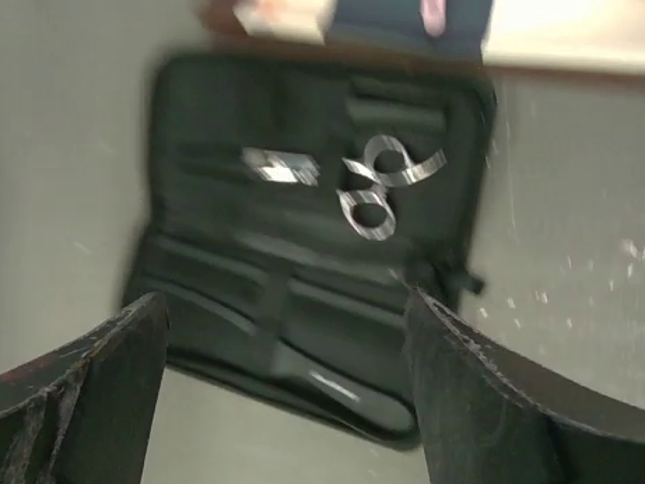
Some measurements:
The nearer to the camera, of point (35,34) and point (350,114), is point (350,114).
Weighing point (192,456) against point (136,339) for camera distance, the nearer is point (136,339).
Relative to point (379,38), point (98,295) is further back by 11 centimetres.
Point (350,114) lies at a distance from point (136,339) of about 22 centimetres.
